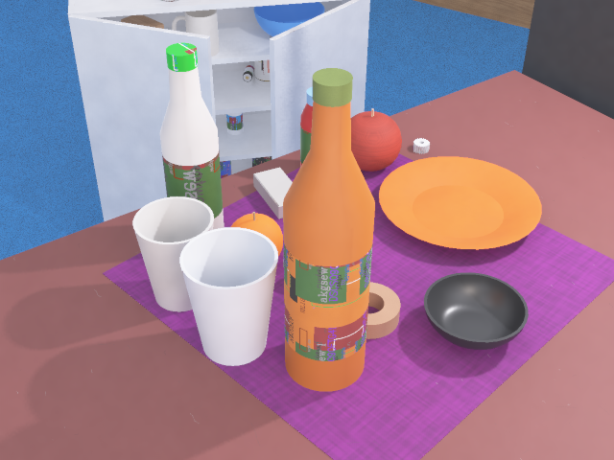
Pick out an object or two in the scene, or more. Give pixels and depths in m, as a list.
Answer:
- cup [166, 256]: 0.798 m
- bowl [475, 310]: 0.853 m

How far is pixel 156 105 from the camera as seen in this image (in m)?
1.992

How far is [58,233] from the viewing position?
8.108 feet

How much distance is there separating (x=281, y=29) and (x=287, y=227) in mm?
1503

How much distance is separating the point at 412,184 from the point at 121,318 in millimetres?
392

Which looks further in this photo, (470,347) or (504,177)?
(504,177)

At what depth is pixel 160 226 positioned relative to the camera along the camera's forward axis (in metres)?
0.856

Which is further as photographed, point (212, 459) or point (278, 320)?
point (278, 320)

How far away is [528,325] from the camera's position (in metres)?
0.842

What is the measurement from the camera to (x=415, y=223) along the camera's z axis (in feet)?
3.166

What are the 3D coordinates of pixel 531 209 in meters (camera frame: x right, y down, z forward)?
(0.262, -0.024, 0.973)

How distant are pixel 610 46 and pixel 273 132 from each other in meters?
0.945

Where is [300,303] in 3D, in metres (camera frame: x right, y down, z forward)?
(-0.005, 0.063, 0.714)

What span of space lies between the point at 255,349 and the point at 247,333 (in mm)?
31

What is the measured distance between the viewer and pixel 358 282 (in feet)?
2.304

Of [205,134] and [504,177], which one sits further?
[504,177]

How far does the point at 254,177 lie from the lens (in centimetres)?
102.3

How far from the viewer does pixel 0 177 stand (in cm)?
270.5
